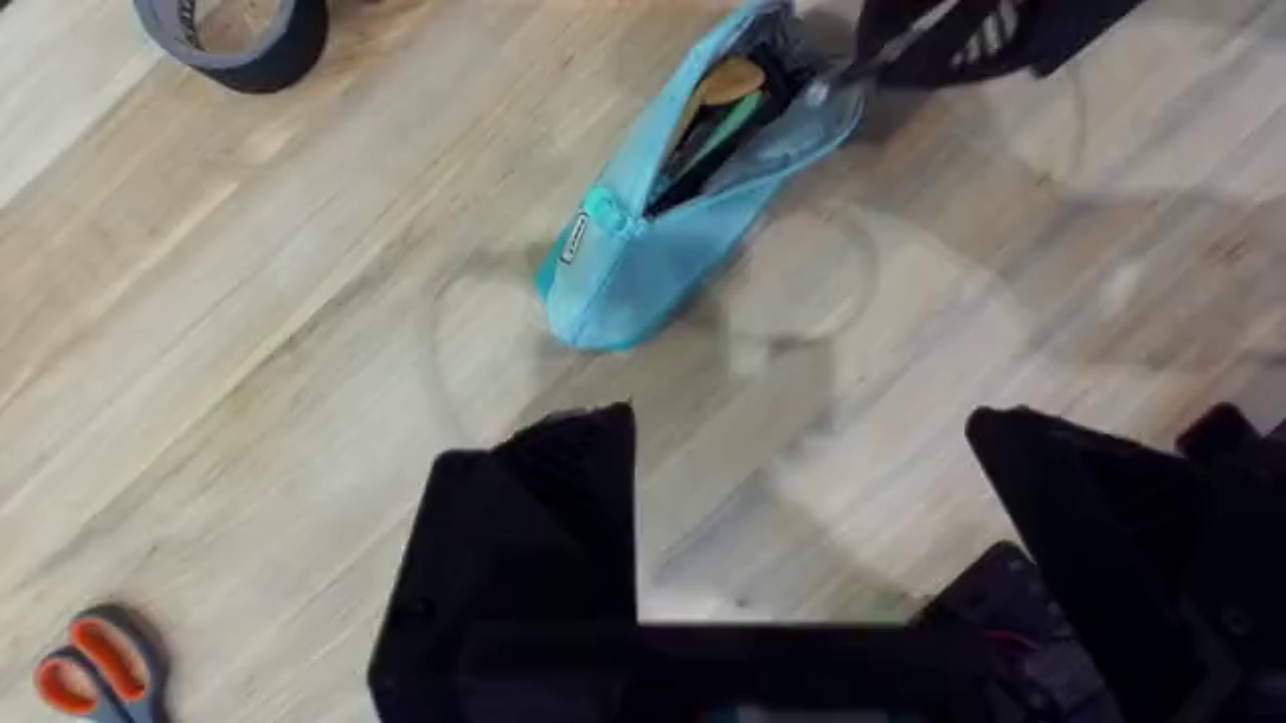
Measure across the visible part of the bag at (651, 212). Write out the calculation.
Actual size ~ 22.7 cm
Edges: (547, 319), (808, 52)
Size in the image = sqrt((808 - 547)**2 + (319 - 52)**2) = 373 px
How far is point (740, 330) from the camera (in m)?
0.490
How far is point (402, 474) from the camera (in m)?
0.490
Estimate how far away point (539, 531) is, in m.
0.127
